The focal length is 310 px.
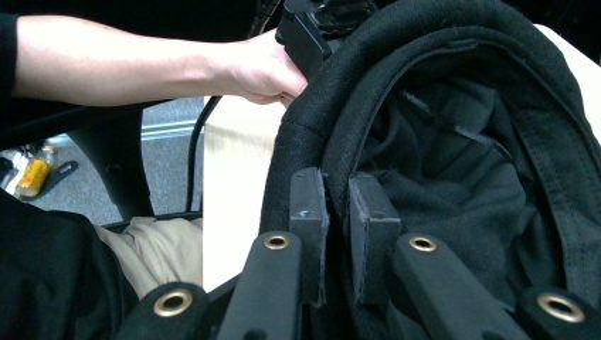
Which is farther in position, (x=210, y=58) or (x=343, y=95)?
(x=210, y=58)

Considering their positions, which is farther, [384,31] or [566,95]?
[566,95]

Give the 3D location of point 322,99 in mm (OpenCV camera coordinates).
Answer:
(8, -25, 109)

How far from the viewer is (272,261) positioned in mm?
64

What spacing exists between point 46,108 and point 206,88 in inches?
8.12

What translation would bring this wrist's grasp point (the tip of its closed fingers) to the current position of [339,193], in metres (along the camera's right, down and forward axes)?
(0.004, -0.001, -0.014)

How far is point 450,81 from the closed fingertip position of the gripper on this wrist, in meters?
0.111

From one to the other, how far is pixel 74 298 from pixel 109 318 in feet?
0.122

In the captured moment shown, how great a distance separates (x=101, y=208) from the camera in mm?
1088

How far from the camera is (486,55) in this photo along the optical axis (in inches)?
6.05

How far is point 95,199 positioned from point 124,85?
3.298 feet

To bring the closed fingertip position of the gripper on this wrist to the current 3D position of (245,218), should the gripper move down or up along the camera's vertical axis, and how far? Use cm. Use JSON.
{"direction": "down", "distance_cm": 4.1}

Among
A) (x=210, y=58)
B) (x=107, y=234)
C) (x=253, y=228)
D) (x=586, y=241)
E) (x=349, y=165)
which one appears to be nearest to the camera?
(x=349, y=165)

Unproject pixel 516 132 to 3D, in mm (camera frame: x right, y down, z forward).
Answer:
(127, -22, 178)

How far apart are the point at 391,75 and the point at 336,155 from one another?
3.4cm

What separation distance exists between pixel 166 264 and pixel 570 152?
419mm

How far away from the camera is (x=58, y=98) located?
0.320 meters

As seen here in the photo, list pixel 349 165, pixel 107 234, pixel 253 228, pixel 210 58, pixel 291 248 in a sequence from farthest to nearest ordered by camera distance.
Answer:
pixel 107 234 → pixel 253 228 → pixel 210 58 → pixel 349 165 → pixel 291 248

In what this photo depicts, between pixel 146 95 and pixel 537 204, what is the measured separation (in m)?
0.337

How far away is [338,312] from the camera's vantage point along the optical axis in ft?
0.302

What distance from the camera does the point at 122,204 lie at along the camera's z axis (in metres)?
0.523

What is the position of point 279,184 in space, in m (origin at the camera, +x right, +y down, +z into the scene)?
(-0.007, 0.005, 0.113)

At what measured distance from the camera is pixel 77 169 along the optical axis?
1194 mm

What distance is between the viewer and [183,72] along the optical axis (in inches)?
11.23

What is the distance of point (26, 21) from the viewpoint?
29.3 cm

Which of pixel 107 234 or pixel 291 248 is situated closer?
pixel 291 248

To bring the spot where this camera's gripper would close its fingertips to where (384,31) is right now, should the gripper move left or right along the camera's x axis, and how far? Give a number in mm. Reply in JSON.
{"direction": "right", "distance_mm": 22}
